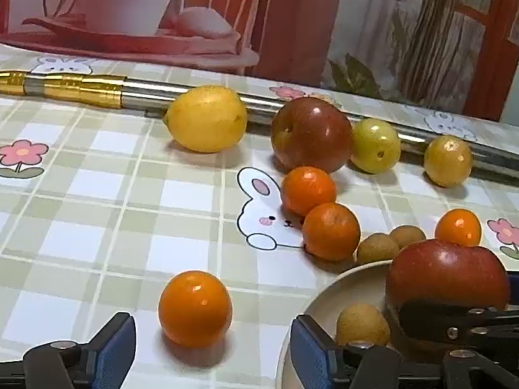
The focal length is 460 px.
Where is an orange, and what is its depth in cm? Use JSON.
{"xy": [193, 305], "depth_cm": 20.6}
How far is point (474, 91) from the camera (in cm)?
73.6
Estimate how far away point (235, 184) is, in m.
0.344
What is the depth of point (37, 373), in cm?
8.7
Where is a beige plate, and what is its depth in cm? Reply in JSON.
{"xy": [362, 285], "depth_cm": 24.3}
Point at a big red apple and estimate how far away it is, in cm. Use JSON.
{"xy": [310, 131], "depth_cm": 33.3}
